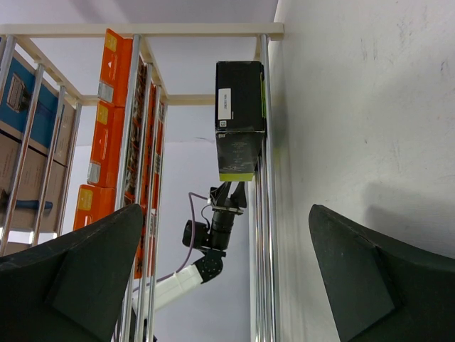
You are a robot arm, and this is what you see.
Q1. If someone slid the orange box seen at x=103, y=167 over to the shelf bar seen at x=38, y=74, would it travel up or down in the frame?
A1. up

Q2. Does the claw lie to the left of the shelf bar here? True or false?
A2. False

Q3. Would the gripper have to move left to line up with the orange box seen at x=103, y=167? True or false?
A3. True

